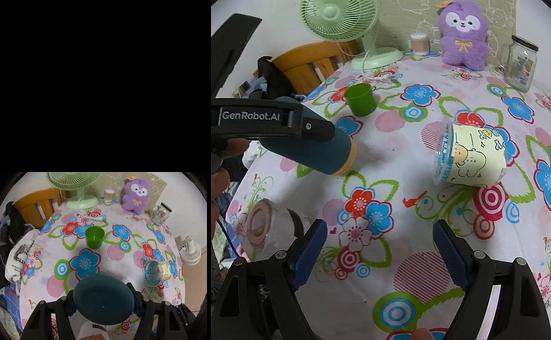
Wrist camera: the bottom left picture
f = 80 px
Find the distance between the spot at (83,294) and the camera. 6.8 centimeters
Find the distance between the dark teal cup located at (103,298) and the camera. 6.5 centimeters
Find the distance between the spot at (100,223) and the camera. 27.3 centimeters
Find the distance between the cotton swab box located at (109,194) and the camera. 31.2 centimeters
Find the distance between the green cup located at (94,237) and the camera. 23.3 centimeters
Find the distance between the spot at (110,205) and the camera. 34.1 centimeters
